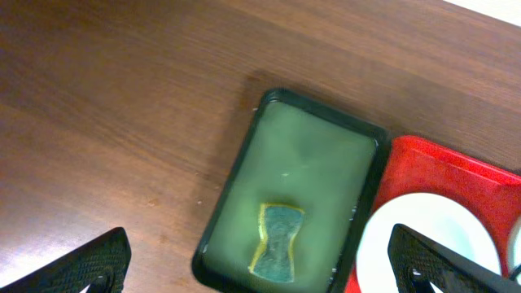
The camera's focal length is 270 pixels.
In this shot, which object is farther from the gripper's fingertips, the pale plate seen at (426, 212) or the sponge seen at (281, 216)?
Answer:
The pale plate
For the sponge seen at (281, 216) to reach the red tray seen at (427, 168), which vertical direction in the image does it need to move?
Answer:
Up
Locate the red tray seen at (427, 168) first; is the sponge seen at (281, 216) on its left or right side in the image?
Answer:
Left
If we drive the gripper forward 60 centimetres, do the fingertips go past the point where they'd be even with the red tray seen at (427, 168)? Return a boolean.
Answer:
True
